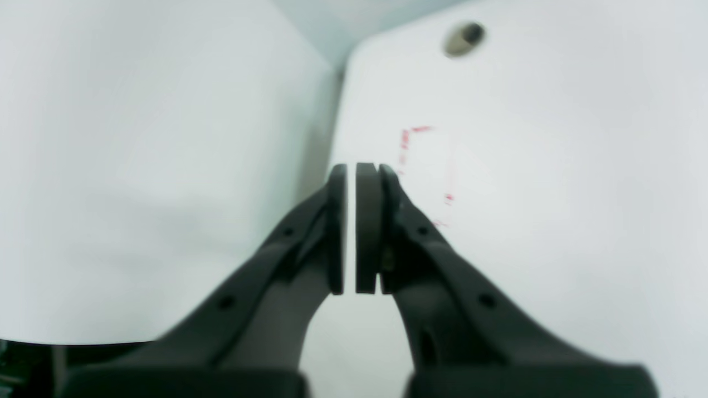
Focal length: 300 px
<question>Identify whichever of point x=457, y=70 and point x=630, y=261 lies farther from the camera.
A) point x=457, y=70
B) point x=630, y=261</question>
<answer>A) point x=457, y=70</answer>
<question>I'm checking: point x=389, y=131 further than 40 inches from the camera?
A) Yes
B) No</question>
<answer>B) No</answer>
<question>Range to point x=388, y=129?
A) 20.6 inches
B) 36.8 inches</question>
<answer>A) 20.6 inches</answer>
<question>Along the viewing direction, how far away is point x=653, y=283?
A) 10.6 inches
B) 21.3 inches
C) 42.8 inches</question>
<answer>A) 10.6 inches</answer>
